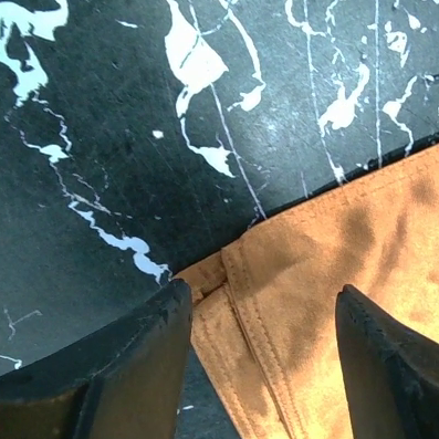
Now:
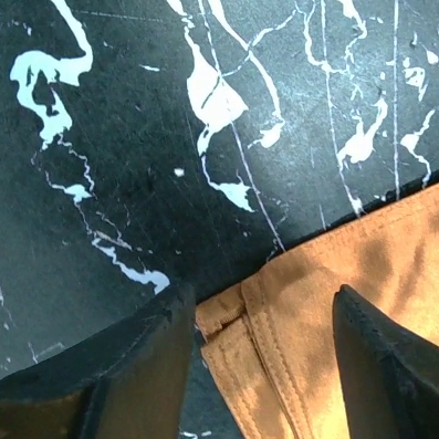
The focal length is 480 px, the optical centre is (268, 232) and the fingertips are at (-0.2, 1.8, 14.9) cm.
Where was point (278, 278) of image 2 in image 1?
[259, 247]
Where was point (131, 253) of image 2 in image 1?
[109, 218]
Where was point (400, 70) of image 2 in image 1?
[382, 34]
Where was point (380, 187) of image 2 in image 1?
[363, 155]
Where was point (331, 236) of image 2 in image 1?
[313, 203]
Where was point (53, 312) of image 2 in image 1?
[30, 277]
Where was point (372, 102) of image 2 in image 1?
[353, 66]
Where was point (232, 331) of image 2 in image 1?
[213, 300]
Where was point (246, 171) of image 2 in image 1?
[226, 135]
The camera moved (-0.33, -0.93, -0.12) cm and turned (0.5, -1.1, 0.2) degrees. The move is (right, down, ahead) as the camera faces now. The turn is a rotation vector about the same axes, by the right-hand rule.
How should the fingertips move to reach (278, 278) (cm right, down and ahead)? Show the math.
Same point in image 1: (259, 247)
Lens distortion: small
Corrected for the turn = (259, 247) rotated by (-0.5, 1.1, -0.2) degrees = (268, 251)
Disparity in y = 251 - 278 = -27 px
Pixels from centre = 251 - 232 = 19 px
Depth = (focal length * move down - pixels from centre * move ahead) / disparity = (480 * (-0.93) - 19 * (-0.12)) / (-27) = (-446.4 - (-2.28)) / (-27) = -444.12 / (-27) = 16.4 cm
Right of the camera = (x - centre x) * depth / focal length = (278 - 268) * 16.4 / 480 = 0.3 cm
Down from the camera = (y - centre y) * depth / focal length = (278 - 232) * 16.4 / 480 = 1.6 cm
From the fingertips = (right, down, depth) - fingertips = (0.3, 1.6, 16.4) - (-0.2, 1.8, 14.9) = (0.5, -0.2, 1.5) cm
Between the fingers? maybe
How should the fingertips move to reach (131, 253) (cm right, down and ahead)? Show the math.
Same point in image 1: (109, 218)
Lens distortion: small
Corrected for the turn = (109, 218) rotated by (-0.5, 1.1, -0.2) degrees = (119, 223)
Disparity in y = 223 - 253 = -30 px
Pixels from centre = 223 - 232 = -9 px
Depth = (focal length * move down - pixels from centre * move ahead) / disparity = (480 * (-0.93) - (-9) * (-0.12)) / (-30) = (-446.4 - 1.08) / (-30) = -447.48 / (-30) = 14.9 cm
Right of the camera = (x - centre x) * depth / focal length = (131 - 268) * 14.9 / 480 = -4.3 cm
Down from the camera = (y - centre y) * depth / focal length = (253 - 232) * 14.9 / 480 = 0.7 cm
From the fingertips = (right, down, depth) - fingertips = (-4.3, 0.7, 14.9) - (-0.2, 1.8, 14.9) = (-4.1, -1.1, 0.0) cm
Between the fingers? maybe
